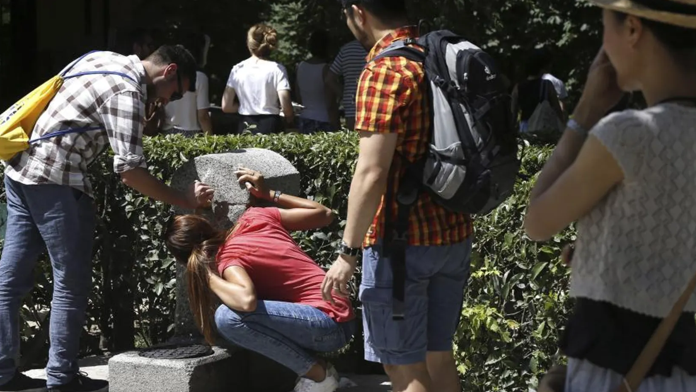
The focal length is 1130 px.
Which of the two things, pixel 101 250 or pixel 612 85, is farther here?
pixel 101 250

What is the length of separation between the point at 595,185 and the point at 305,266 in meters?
2.93

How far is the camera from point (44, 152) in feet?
17.0

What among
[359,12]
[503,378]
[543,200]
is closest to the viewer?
[543,200]

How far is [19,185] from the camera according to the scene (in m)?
5.32

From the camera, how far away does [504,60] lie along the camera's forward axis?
24117mm

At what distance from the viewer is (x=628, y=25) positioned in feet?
7.33

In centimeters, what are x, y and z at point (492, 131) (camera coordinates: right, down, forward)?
(46, -21, 362)

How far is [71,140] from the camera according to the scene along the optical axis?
17.0 feet

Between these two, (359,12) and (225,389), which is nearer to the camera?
(359,12)

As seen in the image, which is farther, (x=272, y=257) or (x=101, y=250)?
(x=101, y=250)

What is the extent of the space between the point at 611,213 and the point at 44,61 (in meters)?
16.2

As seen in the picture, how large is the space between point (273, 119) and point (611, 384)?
730cm

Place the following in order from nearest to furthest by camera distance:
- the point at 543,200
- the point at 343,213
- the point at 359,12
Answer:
the point at 543,200 < the point at 359,12 < the point at 343,213

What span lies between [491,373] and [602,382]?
2.40 metres

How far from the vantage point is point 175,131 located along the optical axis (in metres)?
8.57

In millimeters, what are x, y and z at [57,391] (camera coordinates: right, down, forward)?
(-1400, 942, 5449)

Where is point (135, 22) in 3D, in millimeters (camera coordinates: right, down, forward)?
(-2871, -2341, 15284)

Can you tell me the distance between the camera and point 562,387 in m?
2.35

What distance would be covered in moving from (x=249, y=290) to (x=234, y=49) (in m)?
12.9

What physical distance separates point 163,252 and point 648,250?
4.07m

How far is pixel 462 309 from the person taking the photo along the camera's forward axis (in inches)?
180

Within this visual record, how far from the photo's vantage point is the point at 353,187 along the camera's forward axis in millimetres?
3537
